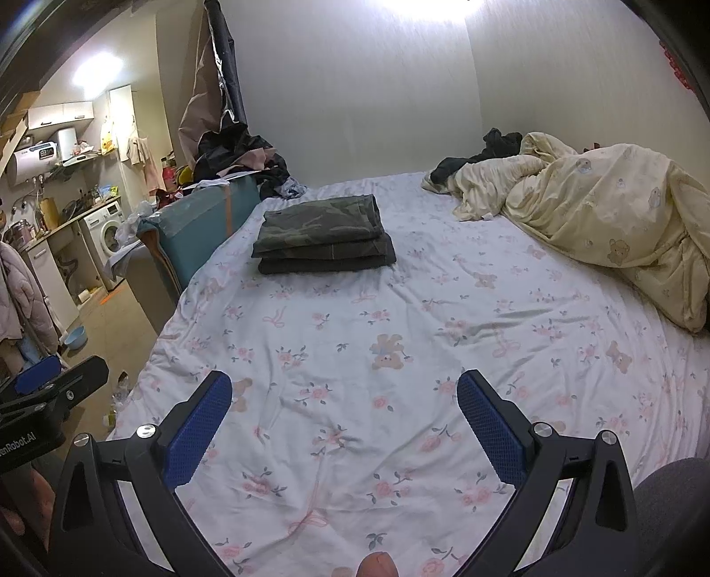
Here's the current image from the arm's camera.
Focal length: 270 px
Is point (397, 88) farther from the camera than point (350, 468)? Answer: Yes.
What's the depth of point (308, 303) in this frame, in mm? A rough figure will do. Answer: Around 534 millimetres.
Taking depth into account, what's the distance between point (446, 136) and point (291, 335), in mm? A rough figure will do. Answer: Around 1728 millimetres.
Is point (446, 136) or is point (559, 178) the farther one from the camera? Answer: Point (446, 136).
